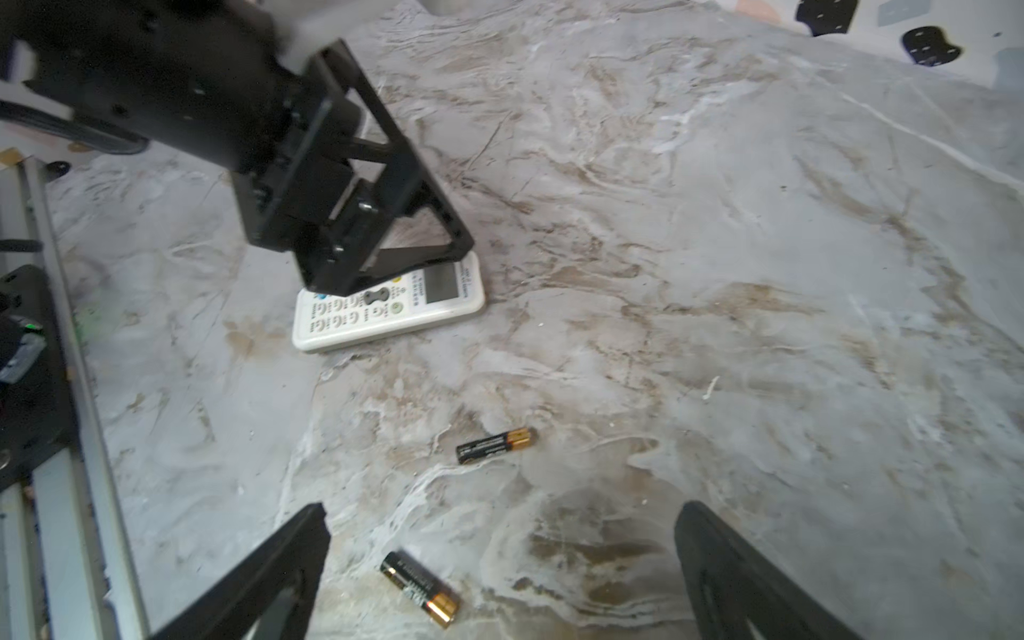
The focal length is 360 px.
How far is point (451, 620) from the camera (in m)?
0.172
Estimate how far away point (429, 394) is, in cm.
23.5
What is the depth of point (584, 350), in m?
0.239
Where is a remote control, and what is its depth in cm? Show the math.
Pixel: (432, 296)
Edge pixels: (293, 324), (482, 282)
Span in the image = sqrt((482 - 293)^2 + (324 - 282)^2) = 194 px
Physical span ≈ 13.4 cm
Distance = focal length * physical span / span in the image = 360 * 13.4 / 194 = 24.9 cm
